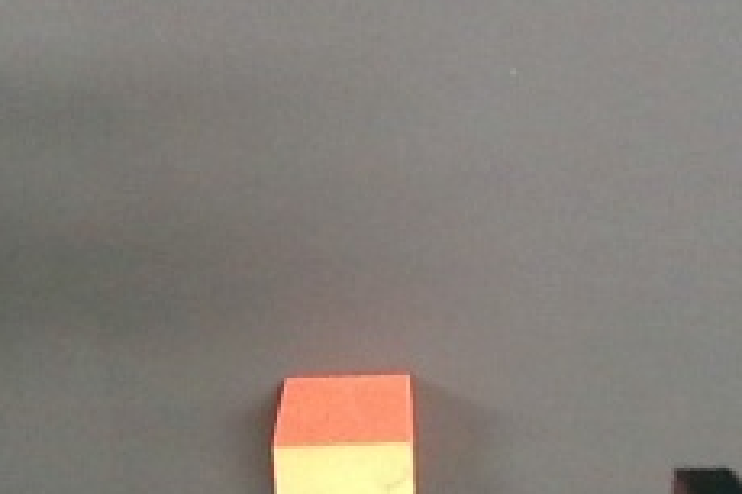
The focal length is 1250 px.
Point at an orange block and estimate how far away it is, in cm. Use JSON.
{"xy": [343, 424], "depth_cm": 55.4}
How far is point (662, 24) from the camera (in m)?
0.543
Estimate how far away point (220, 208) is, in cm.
57.1
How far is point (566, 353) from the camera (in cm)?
58.5
